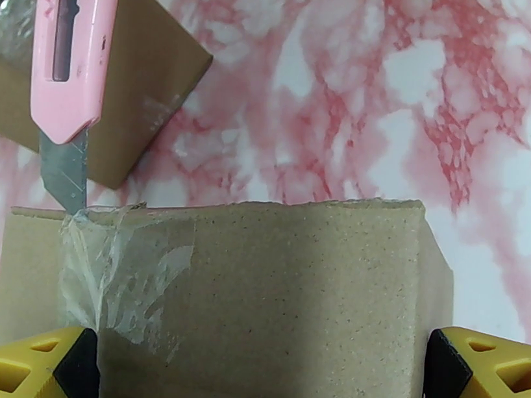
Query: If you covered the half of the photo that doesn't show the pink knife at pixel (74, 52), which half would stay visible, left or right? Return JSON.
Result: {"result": "left"}
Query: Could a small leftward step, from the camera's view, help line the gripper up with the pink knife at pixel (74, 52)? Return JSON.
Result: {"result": "yes"}
